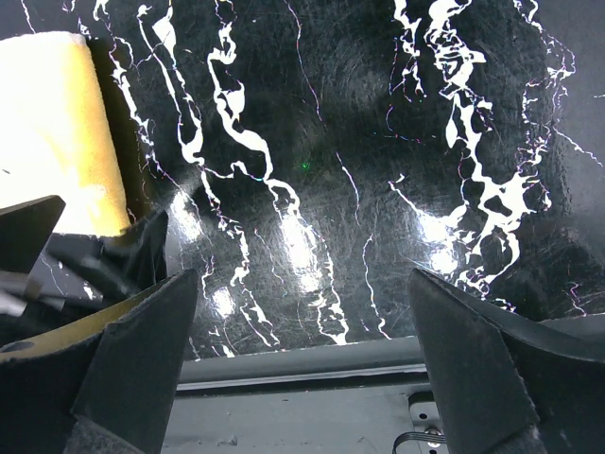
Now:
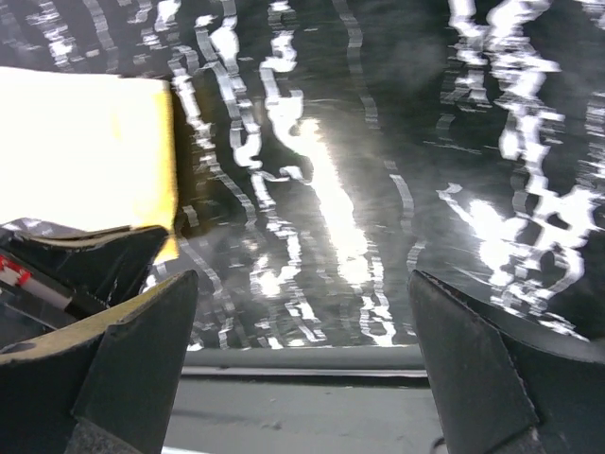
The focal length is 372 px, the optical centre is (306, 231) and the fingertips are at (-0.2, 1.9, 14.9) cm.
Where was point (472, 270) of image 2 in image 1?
[422, 259]
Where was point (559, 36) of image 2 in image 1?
[491, 29]
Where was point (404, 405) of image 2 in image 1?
[363, 405]
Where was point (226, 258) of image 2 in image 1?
[175, 262]
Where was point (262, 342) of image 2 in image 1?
[216, 351]
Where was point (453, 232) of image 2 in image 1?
[402, 222]
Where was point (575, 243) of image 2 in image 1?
[514, 227]
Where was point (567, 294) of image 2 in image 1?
[507, 277]
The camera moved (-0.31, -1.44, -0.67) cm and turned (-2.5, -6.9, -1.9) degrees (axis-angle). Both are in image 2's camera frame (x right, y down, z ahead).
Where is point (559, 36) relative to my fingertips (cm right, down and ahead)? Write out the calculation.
Same point in image 1: (491, 29)
Lens distortion: small
Without the rotation = (491, 29) rotated by (2.5, 6.9, 1.9) degrees = (564, -1)
Disparity in y = -1 - 36 = -37 px
Pixels from centre = -1 - 231 = -232 px
Depth = (focal length · move down - pixels from centre · move ahead) / disparity = (372 · (-1.44) - (-232) · (-0.67)) / (-37) = (-535.68 - 155.44) / (-37) = -691.12 / (-37) = 18.7 cm
Right of the camera ≈ 12.9 cm
Down from the camera ≈ -9.9 cm
From the fingertips = (right, down, depth) - fingertips = (12.9, -9.9, 18.7) - (-0.2, 1.9, 14.9) = (13.1, -11.8, 3.8) cm
Between the fingers? no
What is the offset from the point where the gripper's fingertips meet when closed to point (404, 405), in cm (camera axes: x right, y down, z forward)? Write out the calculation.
Same point in image 1: (363, 405)
Lens distortion: small
Without the rotation = (363, 405) rotated by (2.5, 6.9, 1.9) degrees = (403, 392)
Disparity in y = 392 - 405 = -13 px
Pixels from centre = 392 - 231 = 161 px
Depth = (focal length · move down - pixels from centre · move ahead) / disparity = (372 · (-1.44) - 161 · (-0.67)) / (-13) = (-535.68 - (-107.87)) / (-13) = -427.81 / (-13) = 32.9 cm
Right of the camera ≈ 8.7 cm
Down from the camera ≈ 15.6 cm
From the fingertips = (right, down, depth) - fingertips = (8.7, 15.6, 32.9) - (-0.2, 1.9, 14.9) = (8.9, 13.7, 18.0) cm
Between the fingers? no
